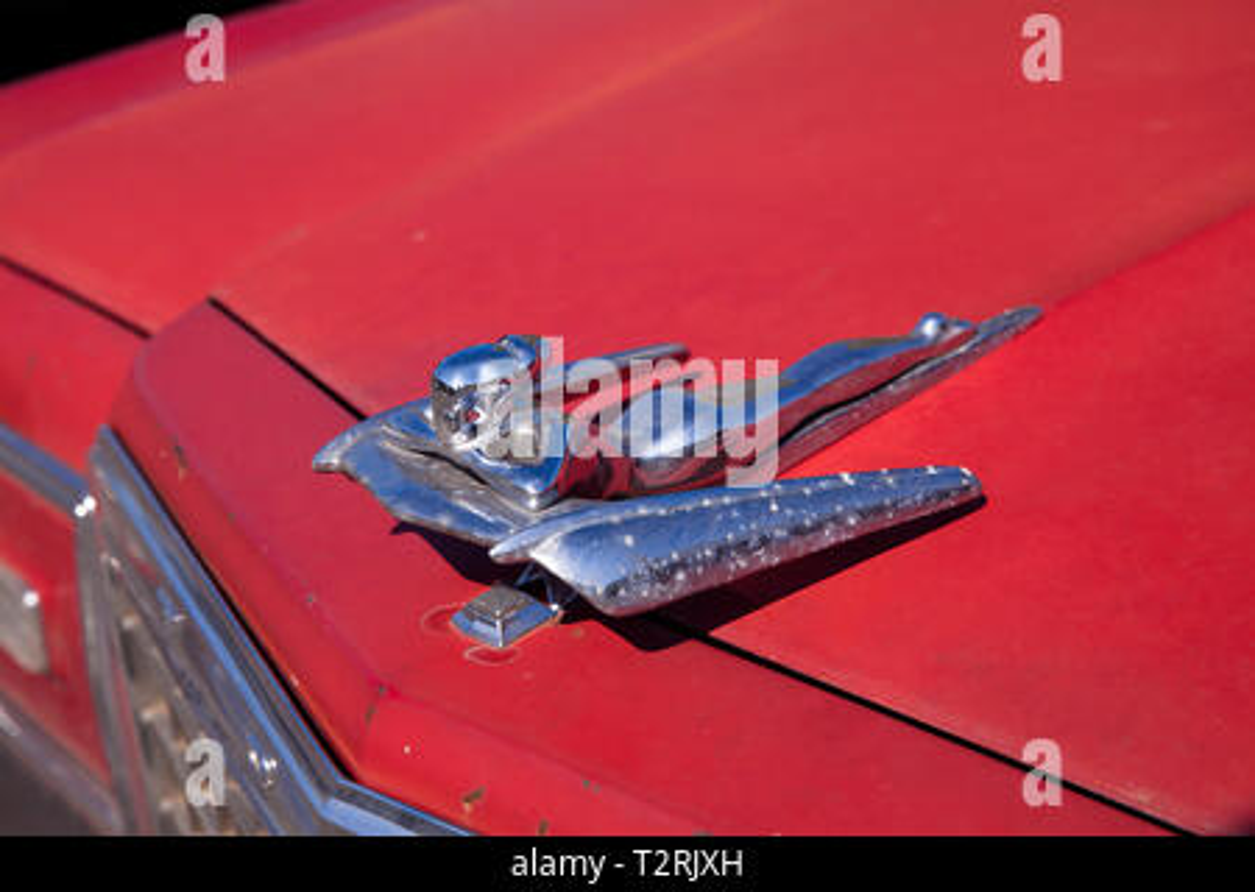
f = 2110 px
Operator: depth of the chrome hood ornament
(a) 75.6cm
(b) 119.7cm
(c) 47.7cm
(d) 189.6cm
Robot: a
